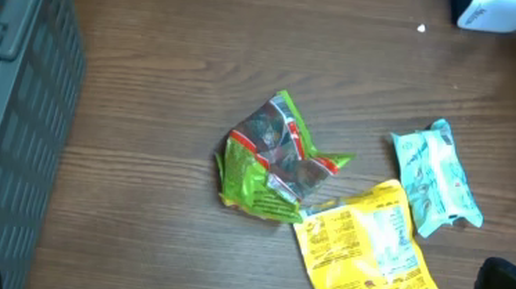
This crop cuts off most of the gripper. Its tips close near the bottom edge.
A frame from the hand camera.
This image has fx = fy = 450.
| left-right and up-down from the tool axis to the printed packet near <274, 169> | right 0.044 metres, down 0.180 metres |
